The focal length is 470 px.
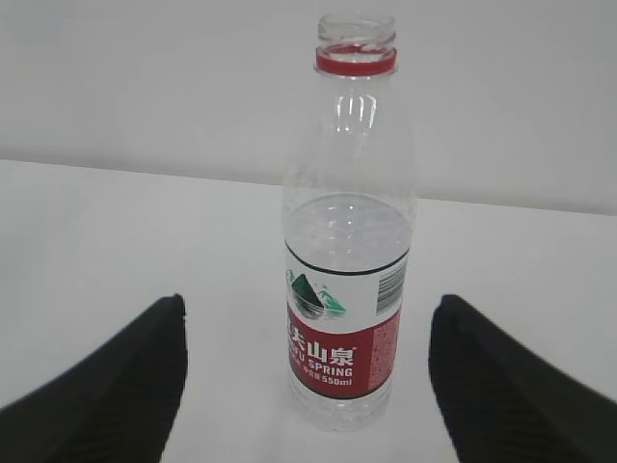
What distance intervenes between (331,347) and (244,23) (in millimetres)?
324

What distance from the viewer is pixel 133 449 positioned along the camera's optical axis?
85 millimetres

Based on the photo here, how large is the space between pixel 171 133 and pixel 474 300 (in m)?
0.358

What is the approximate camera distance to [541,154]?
0.462m

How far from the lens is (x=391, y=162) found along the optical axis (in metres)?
0.495

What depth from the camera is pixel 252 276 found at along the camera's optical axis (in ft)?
1.299

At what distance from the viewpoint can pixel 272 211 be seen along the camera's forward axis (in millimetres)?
476

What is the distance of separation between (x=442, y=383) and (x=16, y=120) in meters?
0.592

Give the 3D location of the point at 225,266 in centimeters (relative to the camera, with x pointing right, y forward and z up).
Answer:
(-7.3, 40.6, -4.5)

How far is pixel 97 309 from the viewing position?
1.197 ft

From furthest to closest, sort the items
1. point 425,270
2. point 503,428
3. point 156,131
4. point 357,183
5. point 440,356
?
point 156,131 > point 425,270 > point 357,183 > point 440,356 > point 503,428

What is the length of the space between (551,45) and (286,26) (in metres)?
0.230

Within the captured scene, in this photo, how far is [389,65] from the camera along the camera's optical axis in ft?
0.582

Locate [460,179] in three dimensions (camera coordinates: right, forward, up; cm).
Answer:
(15.6, 49.3, 3.5)

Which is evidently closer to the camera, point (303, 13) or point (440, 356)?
point (440, 356)

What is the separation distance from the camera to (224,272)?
0.400m

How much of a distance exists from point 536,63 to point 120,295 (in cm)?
40.1

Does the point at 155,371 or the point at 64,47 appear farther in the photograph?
the point at 64,47

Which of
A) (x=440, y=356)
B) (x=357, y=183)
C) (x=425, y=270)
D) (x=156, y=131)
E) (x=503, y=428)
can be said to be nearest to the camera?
(x=503, y=428)

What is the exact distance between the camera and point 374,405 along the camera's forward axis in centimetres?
27.2

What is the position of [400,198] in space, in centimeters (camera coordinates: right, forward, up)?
(9.6, 50.4, 1.7)

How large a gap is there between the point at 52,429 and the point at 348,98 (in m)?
0.145
